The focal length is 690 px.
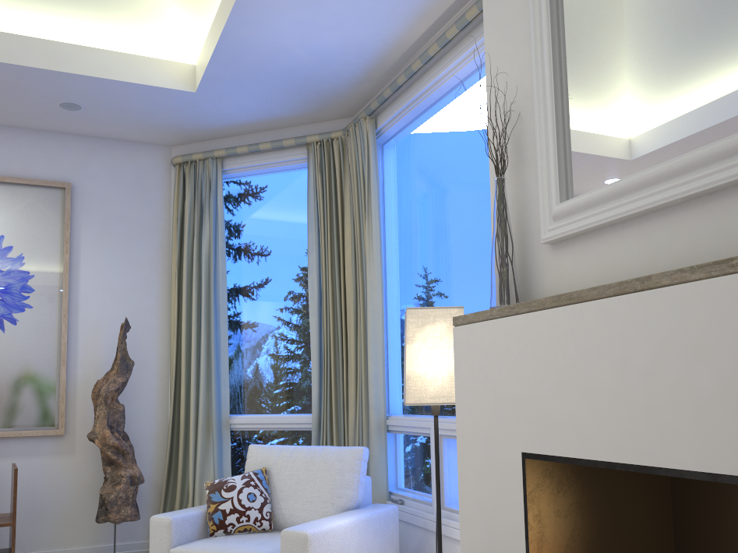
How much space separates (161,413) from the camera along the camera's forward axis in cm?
408

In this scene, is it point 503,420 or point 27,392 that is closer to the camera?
point 503,420

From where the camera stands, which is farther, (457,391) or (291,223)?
(291,223)

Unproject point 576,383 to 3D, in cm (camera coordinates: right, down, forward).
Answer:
(44, 23, 145)

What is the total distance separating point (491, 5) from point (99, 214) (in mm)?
2911

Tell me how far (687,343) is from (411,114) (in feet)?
7.95

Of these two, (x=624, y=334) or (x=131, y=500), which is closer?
(x=624, y=334)

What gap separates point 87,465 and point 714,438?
3.59 metres

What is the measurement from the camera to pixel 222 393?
3.97 m

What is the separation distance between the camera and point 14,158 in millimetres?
4000

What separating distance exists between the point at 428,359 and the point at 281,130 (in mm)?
2337

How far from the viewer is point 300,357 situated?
395cm

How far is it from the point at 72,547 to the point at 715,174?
380 cm

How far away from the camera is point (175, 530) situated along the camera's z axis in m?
2.69

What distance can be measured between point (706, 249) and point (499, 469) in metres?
0.72

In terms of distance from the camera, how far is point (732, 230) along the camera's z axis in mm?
1251

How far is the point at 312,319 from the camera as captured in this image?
12.5 ft

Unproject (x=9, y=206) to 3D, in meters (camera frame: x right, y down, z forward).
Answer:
(-2.04, -0.40, 3.94)

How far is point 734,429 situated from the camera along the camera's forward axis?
3.62 feet

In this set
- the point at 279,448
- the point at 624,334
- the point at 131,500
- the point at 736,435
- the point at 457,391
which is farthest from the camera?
the point at 131,500

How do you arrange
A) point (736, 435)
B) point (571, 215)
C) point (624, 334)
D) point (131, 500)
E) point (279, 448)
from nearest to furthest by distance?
point (736, 435), point (624, 334), point (571, 215), point (279, 448), point (131, 500)

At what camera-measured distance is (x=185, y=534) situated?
2.73 m

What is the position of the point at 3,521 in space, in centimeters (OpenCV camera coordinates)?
(-173, 116, 319)
